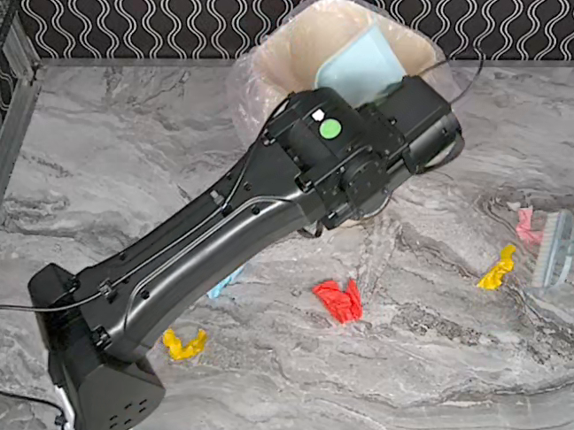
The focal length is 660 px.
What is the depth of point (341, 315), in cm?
91.0
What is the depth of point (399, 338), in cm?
90.4
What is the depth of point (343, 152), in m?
0.462
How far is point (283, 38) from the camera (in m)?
0.911
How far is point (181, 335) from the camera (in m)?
0.902
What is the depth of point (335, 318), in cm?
91.3
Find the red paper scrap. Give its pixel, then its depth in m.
(344, 303), 0.911 m
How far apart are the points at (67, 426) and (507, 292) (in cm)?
62.9
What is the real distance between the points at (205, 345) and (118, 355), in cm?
47.2
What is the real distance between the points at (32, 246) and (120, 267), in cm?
61.2
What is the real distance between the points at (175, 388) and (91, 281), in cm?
46.6
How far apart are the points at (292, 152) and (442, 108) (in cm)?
14.1
